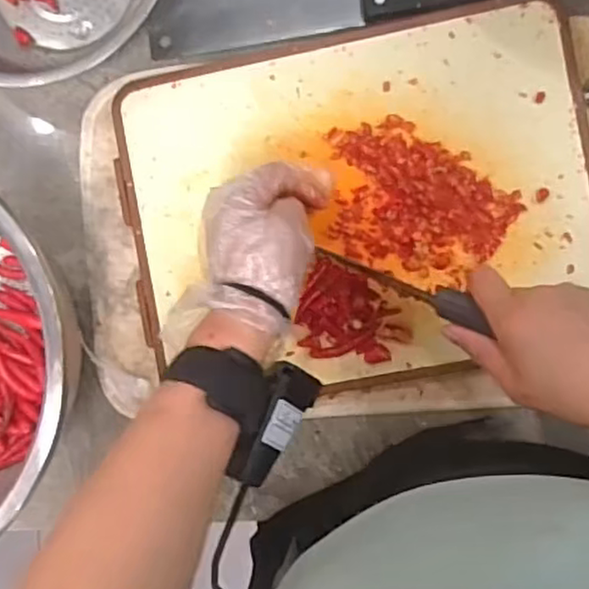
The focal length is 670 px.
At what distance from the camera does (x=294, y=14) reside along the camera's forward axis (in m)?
0.519

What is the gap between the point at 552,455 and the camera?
1.416 feet

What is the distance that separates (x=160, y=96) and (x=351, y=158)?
155 millimetres

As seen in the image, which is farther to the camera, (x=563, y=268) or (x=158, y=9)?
(x=158, y=9)

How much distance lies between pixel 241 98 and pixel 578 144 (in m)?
0.250

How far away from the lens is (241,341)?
375mm

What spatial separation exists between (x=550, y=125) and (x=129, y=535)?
39.2cm

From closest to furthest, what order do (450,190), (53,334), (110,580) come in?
1. (110,580)
2. (53,334)
3. (450,190)

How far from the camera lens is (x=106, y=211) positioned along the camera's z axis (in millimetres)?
532

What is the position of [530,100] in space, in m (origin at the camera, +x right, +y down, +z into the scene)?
(0.172, -0.141, 0.486)

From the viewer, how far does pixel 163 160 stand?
0.518 meters

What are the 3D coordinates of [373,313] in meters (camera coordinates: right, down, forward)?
(0.058, 0.014, 0.496)

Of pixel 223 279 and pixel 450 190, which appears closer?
pixel 223 279

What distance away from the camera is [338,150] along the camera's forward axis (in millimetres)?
500

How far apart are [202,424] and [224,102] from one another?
0.266 m

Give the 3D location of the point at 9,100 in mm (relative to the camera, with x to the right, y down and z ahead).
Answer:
(-235, -160, 555)

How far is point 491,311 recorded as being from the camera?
38.6 cm

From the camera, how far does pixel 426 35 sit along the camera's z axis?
0.492 metres

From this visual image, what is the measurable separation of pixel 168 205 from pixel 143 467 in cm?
24.6

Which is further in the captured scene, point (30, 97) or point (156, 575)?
point (30, 97)

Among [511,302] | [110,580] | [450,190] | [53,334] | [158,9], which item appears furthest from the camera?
[158,9]

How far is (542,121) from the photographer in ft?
1.594

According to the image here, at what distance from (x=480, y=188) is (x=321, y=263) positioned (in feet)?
0.415
